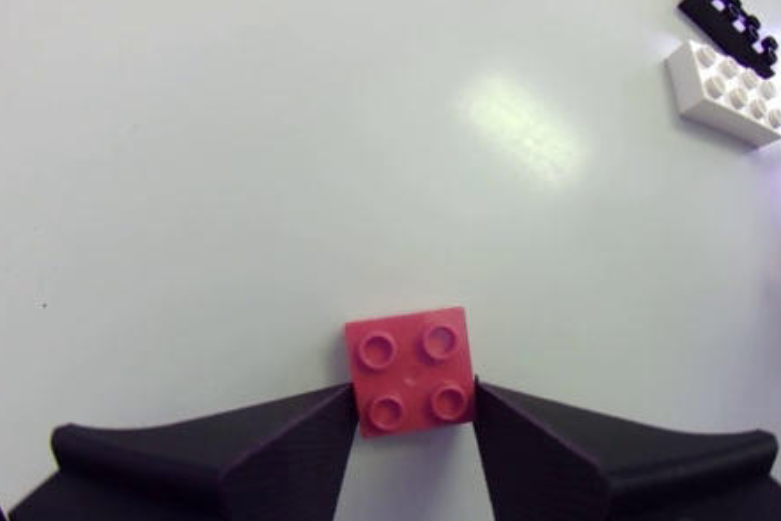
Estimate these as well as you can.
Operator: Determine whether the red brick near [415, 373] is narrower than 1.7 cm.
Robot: no
